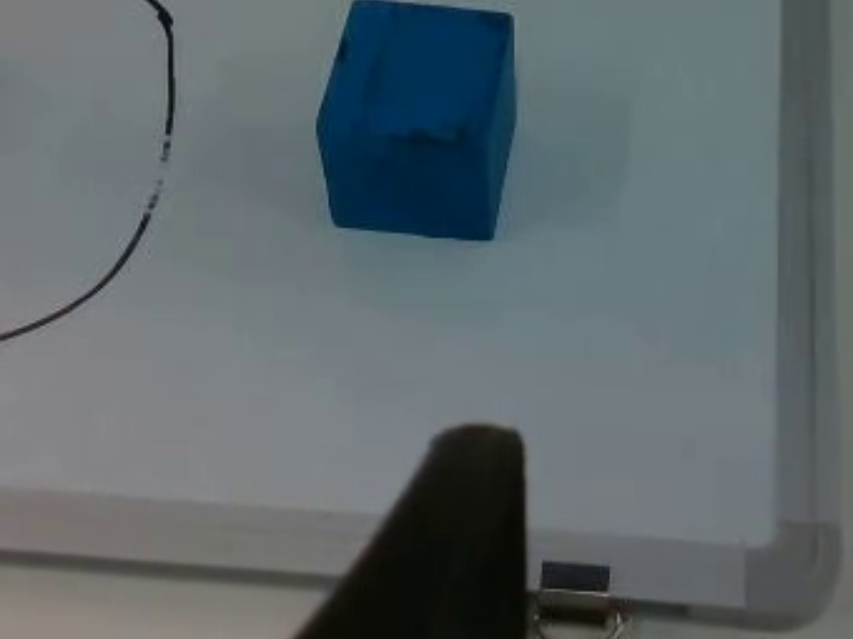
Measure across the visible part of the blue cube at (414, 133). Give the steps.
Actual size: about 6.9 cm
Edges: (404, 235), (428, 5)
Size in the image = sqrt((428 - 404)^2 + (235 - 5)^2) = 231 px
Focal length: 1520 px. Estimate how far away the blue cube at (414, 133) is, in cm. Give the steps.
Distance from the camera = focal length * actual size / size in the image = 1520 * 6.9 / 231 = 45.4 cm
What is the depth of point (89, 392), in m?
0.427
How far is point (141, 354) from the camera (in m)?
0.435
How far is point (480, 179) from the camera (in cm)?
43.5
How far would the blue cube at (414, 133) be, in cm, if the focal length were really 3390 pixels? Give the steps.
Distance from the camera = focal length * actual size / size in the image = 3390 * 6.9 / 231 = 101.3 cm
